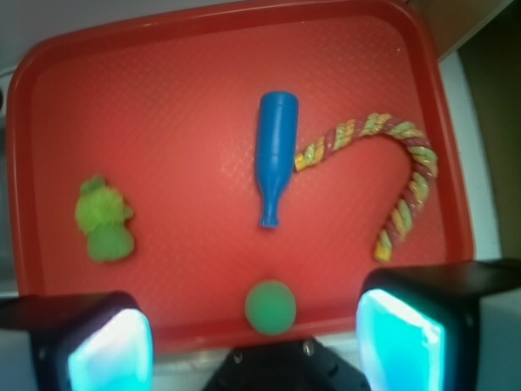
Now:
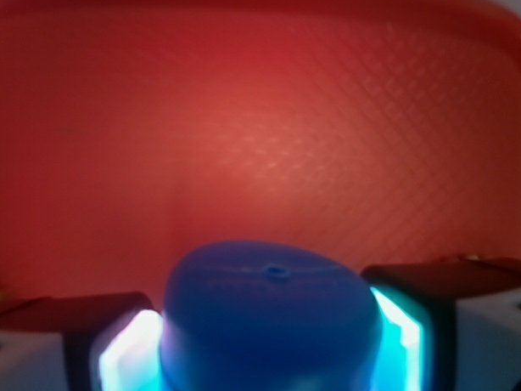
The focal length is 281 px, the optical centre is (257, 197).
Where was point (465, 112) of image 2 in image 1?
[354, 50]
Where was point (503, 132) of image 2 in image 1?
[381, 55]
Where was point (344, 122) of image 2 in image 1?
[289, 68]
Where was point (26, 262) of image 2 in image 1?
[133, 174]
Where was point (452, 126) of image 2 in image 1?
[348, 58]
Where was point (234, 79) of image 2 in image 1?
[231, 59]
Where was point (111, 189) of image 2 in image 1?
[178, 124]
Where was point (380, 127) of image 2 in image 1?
[309, 67]
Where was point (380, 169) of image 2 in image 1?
[315, 87]
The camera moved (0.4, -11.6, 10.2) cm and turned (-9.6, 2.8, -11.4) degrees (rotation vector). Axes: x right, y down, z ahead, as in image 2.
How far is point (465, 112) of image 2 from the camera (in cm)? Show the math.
Match in image 1: (354, 50)
Lens distortion: too large to triangulate
Depth ~ 13.3 cm
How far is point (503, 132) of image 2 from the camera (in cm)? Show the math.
Match in image 1: (381, 55)
Lens distortion: too large to triangulate
Depth ~ 13.5 cm
